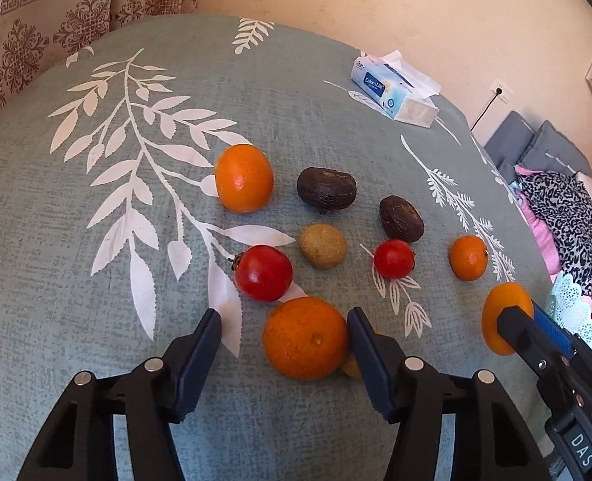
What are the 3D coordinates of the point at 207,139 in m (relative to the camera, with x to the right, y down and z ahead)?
(-0.069, -0.080, 0.185)

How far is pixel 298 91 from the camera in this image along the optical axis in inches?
10.67

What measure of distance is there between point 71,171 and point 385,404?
222 mm

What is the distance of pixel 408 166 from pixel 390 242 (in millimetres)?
142

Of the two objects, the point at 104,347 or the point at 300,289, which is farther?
the point at 300,289

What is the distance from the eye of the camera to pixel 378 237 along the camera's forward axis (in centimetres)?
18.8

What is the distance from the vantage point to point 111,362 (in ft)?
0.290

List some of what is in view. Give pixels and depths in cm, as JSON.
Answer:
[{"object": "bigger orange", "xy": [306, 338], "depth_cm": 10.2}]

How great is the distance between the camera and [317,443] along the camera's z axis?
99 mm

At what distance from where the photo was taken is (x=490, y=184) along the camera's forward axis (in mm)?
342

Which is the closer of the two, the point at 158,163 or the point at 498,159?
the point at 158,163

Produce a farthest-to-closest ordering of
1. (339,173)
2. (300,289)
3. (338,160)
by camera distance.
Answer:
(338,160)
(339,173)
(300,289)

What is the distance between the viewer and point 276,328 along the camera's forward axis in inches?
4.19

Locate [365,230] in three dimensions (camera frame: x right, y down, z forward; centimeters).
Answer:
(5.1, -0.7, 18.8)

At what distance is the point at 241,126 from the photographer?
0.673ft

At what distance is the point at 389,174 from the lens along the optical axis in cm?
23.9

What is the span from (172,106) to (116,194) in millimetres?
110

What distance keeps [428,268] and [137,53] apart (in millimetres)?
424
